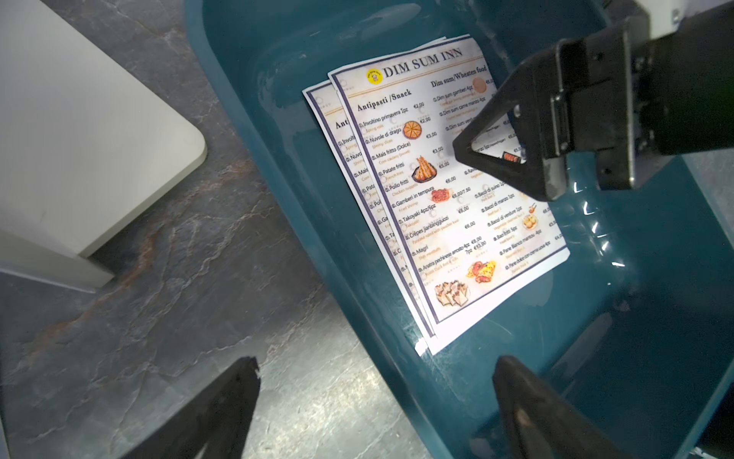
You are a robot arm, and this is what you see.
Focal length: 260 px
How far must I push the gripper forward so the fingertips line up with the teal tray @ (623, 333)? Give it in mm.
90 millimeters from the fingertips.
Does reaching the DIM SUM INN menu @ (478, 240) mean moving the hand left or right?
Should be right.
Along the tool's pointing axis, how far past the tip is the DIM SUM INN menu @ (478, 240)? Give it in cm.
12.3 centimeters more.
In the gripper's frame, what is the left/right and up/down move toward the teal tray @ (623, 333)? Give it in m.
Move 0.210 meters to the right and 0.083 meters down.
